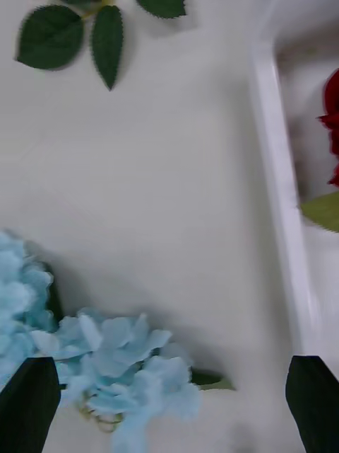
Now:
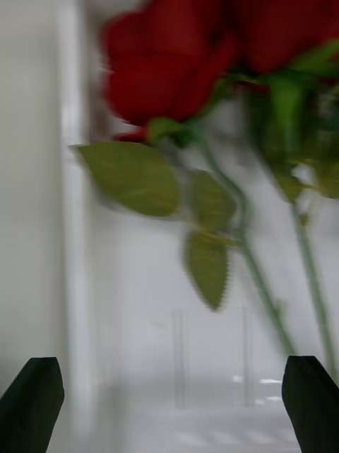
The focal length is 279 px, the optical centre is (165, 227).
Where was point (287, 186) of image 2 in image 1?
out of view
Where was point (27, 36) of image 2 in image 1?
[210, 79]
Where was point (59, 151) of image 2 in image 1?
[258, 182]
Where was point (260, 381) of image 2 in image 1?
out of view
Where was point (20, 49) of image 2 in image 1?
[206, 94]
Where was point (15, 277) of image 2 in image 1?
[235, 288]
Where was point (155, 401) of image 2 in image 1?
out of view
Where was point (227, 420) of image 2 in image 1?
out of view
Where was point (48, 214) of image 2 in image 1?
[255, 237]
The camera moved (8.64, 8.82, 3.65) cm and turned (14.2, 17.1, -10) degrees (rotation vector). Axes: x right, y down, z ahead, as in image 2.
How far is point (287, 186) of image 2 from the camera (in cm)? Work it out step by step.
Match in image 1: out of view, so can't triangulate
Depth by eye ~ 20.2 cm
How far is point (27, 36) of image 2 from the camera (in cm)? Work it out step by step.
Match in image 1: (210, 79)
Lens distortion: small
Corrected for the turn = (210, 79) rotated by (-14.2, -17.1, 10) degrees = (143, 162)
Parallax in y = 162 - 36 = 126 px
Pixels from centre = 162 - 227 = -65 px
Depth = (focal length * move down - pixels from centre * move ahead) / parallax = (279 * 8.82 - (-65) * 3.65) / 126 = (2460.78 - (-237.25)) / 126 = 2698.03 / 126 = 21.4 cm
